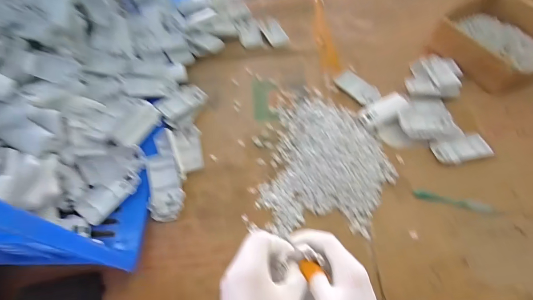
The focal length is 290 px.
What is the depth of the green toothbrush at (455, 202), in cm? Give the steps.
Opposite edges: (412, 192), (498, 212)
Physical span across the view ≈ 14.9 cm
Span in the image = sqrt((498 - 412)^2 + (212 - 192)^2) = 88 px
Distance from the camera = focal length * physical span / span in the image = 290 * 14.9 / 88 = 49.1 cm
